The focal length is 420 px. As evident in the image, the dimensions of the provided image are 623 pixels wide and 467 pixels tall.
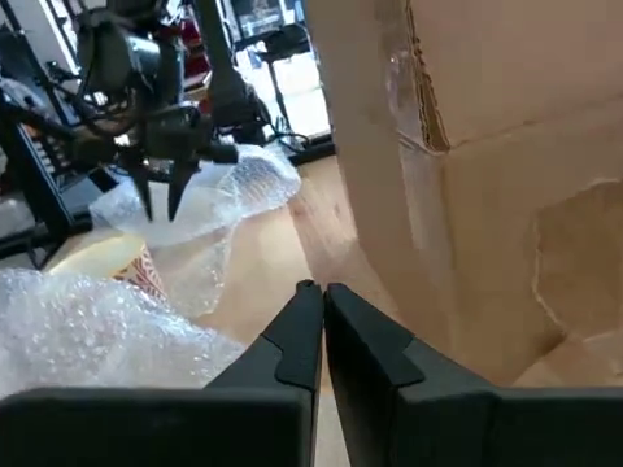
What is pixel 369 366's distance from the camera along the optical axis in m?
0.067

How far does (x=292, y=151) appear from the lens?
29.34 inches

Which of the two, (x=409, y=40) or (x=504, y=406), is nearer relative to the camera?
(x=504, y=406)

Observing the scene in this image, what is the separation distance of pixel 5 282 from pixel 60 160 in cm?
47.9

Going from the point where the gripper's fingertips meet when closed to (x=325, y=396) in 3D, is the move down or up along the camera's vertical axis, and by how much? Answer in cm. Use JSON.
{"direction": "down", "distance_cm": 9.4}

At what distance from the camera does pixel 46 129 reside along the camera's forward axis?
0.599m

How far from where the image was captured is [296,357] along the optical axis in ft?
0.216

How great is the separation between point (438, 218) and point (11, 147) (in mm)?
663

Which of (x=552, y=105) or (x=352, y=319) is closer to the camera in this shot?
(x=352, y=319)

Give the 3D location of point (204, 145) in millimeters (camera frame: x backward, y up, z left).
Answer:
(-478, 101, 123)

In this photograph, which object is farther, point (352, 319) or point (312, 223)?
point (312, 223)

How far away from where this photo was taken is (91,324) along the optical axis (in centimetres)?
22.4

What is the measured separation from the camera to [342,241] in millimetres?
491

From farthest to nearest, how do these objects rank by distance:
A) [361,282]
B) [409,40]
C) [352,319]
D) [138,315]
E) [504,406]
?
1. [361,282]
2. [138,315]
3. [409,40]
4. [352,319]
5. [504,406]

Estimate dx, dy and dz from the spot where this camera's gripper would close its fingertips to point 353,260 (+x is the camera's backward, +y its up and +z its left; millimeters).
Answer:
(-338, -9, -38)

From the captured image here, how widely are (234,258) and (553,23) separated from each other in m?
0.420

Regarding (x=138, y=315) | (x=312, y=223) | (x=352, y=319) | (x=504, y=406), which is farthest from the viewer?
(x=312, y=223)

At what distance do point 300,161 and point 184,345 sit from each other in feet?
1.875

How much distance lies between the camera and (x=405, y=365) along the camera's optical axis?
6.4cm

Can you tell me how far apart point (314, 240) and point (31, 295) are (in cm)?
32.6

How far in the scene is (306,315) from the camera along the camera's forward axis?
0.082 meters

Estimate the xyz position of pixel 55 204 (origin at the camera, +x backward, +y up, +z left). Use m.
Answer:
(-0.631, 0.045, 0.397)

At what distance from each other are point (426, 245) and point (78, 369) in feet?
0.627

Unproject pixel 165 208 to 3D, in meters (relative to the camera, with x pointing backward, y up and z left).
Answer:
(-0.545, 0.033, 0.192)

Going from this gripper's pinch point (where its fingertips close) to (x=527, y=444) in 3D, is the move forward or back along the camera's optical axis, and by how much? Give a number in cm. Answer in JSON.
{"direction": "back", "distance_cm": 7.2}

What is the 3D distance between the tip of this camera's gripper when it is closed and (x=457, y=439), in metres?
0.069

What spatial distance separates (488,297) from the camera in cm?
19.7
